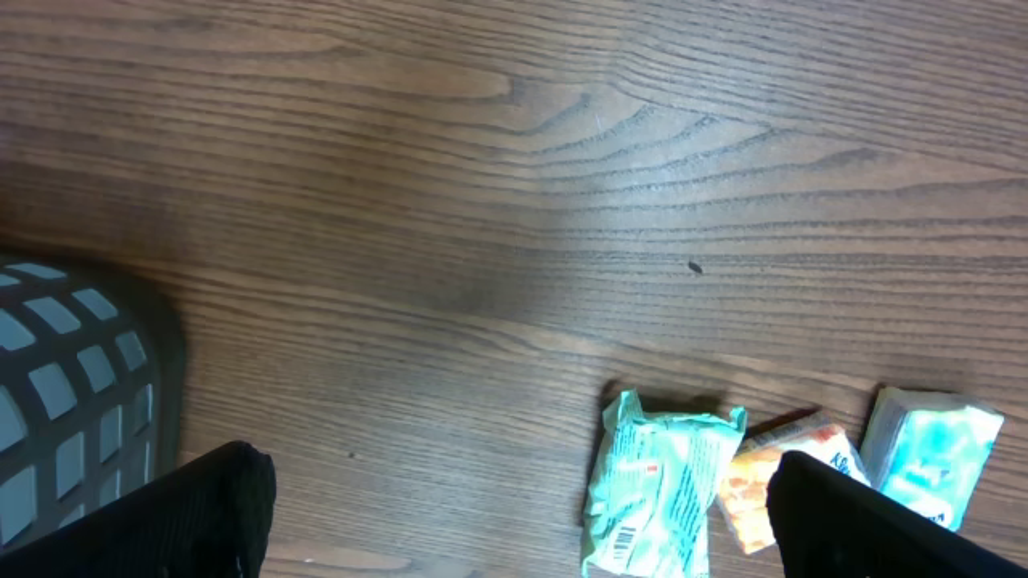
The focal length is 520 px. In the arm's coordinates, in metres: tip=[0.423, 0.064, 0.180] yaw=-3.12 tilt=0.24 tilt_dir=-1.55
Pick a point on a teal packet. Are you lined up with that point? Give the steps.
Teal packet: pixel (665, 455)
Where the gripper would land: (515, 280)
Gap right in the picture: about 0.079 m
Gap up in the picture: about -0.087 m
Picture right, in the arm's axes = (cos(yaw), sin(yaw)) = (cos(-3.12), sin(-3.12)) = (-1.000, -0.022)
Picture up, in the arm's axes = (-sin(yaw), cos(yaw)) = (0.022, -1.000)
Move = gap right * picture right + gap up * picture up = 0.079 * (-1.000, -0.022) + (-0.087) * (0.022, -1.000) = (-0.081, 0.085) m
Goal = tip + move = (0.423, 0.064) + (-0.081, 0.085) = (0.342, 0.149) m
Length of the move = sqrt((-0.081)^2 + 0.085^2) = 0.117 m
Lined up (within 0.02 m)? 0.117 >= 0.02, so no
